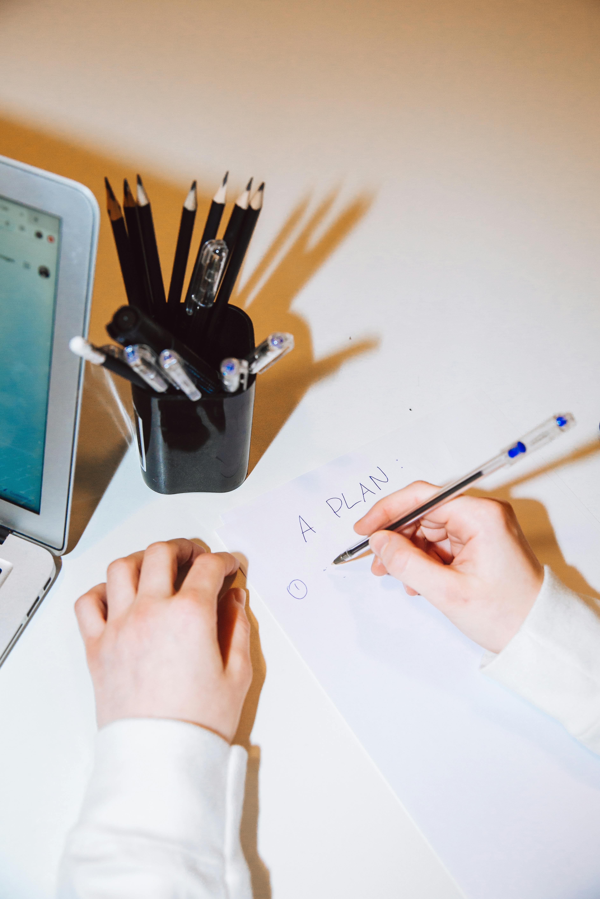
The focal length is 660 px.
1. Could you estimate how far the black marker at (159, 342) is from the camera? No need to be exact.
Depth: 0.30 meters.
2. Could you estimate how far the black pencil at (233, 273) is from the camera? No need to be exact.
Depth: 0.33 meters.
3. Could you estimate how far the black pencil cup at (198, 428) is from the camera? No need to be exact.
Depth: 0.35 meters.
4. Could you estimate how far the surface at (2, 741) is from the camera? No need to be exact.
Depth: 0.33 meters.
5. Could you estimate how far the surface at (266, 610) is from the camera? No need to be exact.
Depth: 0.37 meters.
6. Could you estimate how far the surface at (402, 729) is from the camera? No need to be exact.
Depth: 0.34 meters.
